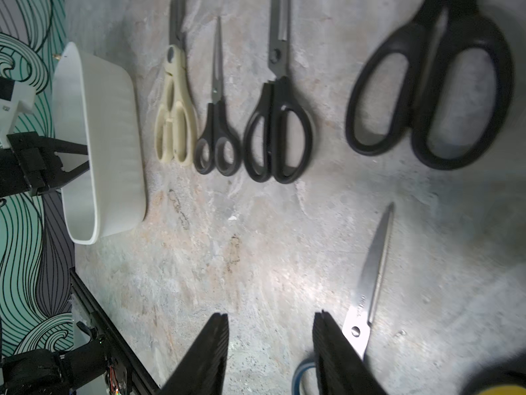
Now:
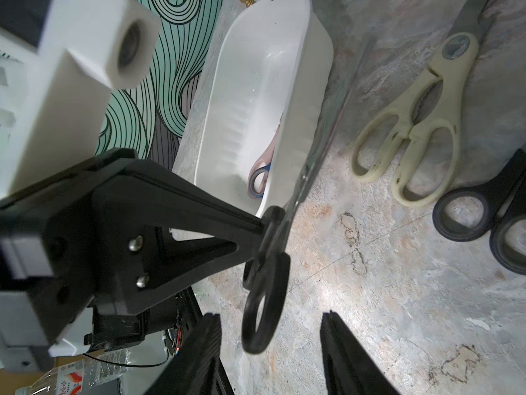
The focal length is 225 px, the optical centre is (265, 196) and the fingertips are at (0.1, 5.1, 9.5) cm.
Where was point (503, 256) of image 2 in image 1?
[222, 170]
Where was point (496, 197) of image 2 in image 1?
[209, 136]
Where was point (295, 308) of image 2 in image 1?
[168, 282]
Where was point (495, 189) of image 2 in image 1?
[207, 131]
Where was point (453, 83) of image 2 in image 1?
[176, 77]
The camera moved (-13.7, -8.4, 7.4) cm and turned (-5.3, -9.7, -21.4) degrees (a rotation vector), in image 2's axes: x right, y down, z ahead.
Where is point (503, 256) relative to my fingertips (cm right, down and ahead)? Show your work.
Match in image 1: (222, 170)
Lens distortion: small
Corrected for the turn = (222, 170) rotated by (5.3, 9.7, 21.4) degrees = (276, 143)
Disparity in x = 276 - 503 = -227 px
Pixels from centre = 276 - 265 = 11 px
Depth = (focal length × move right - pixels from centre × move ahead) / disparity = (225 × (-13.7) - 11 × 7.4) / (-227) = (-3082.5 - 81.4) / (-227) = -3163.9 / (-227) = 13.9 cm
Right of the camera ≈ 14.8 cm
Down from the camera ≈ 3.5 cm
Offset = (right, down, depth) - fingertips = (14.8, 3.5, 13.9) - (0.1, 5.1, 9.5) = (14.7, -1.6, 4.4) cm
Between the fingers? no
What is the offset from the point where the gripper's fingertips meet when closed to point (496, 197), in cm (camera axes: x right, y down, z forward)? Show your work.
Match in image 1: (209, 136)
Lens distortion: small
Corrected for the turn = (209, 136) rotated by (5.3, 9.7, 21.4) degrees = (276, 105)
Disparity in x = 276 - 496 = -220 px
Pixels from centre = 276 - 265 = 11 px
Depth = (focal length × move right - pixels from centre × move ahead) / disparity = (225 × (-13.7) - 11 × 7.4) / (-220) = (-3082.5 - 81.4) / (-220) = -3163.9 / (-220) = 14.4 cm
Right of the camera = (x - centre x) × depth / focal length = (496 - 265) × 14.4 / 225 = 14.8 cm
Down from the camera = (y - centre y) × depth / focal length = (197 - 196) × 14.4 / 225 = 0.1 cm
Offset = (right, down, depth) - fingertips = (14.8, 0.1, 14.4) - (0.1, 5.1, 9.5) = (14.7, -5.0, 4.9) cm
Between the fingers? no
